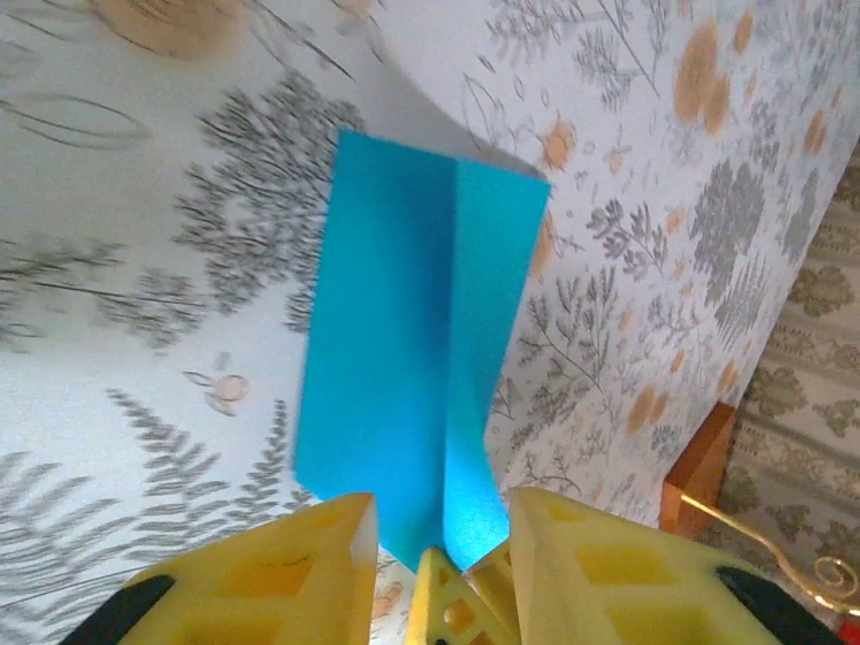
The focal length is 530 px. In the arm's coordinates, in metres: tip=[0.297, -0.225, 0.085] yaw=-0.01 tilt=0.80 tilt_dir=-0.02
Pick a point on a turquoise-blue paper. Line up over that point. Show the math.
Turquoise-blue paper: pixel (432, 234)
Where the gripper would land: (250, 374)
Gap right in the picture ≈ 0.063 m
Gap up in the picture ≈ 0.025 m
Picture right, in the arm's axes = (cos(yaw), sin(yaw)) = (cos(-0.01), sin(-0.01)) = (1.000, -0.010)
Picture up, in the arm's axes = (-sin(yaw), cos(yaw)) = (0.010, 1.000)
Move = gap right × picture right + gap up × picture up = 0.063 × (1.000, -0.010) + 0.025 × (0.010, 1.000) = (0.063, 0.024) m
Target = tip + move = (0.297, -0.225) + (0.063, 0.024) = (0.360, -0.201) m
Distance to move = √(0.063² + 0.024²) = 0.067 m
Lined up already (within 0.02 m)? 0.067 ≥ 0.02, so no
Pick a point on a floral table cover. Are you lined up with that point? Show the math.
Floral table cover: pixel (691, 126)
Where the gripper would land: (250, 374)
Gap right in the picture ≈ 0.258 m
Gap up in the picture ≈ 0.041 m
Picture right, in the arm's axes = (cos(yaw), sin(yaw)) = (cos(-0.01), sin(-0.01)) = (1.000, -0.010)
Picture up, in the arm's axes = (-sin(yaw), cos(yaw)) = (0.010, 1.000)
Move = gap right × picture right + gap up × picture up = 0.258 × (1.000, -0.010) + 0.041 × (0.010, 1.000) = (0.258, 0.038) m
Target = tip + move = (0.297, -0.225) + (0.258, 0.038) = (0.555, -0.187) m
Distance to move = √(0.258² + 0.038²) = 0.261 m
Lined up (within 0.02 m)? 0.261 ≥ 0.02, so no
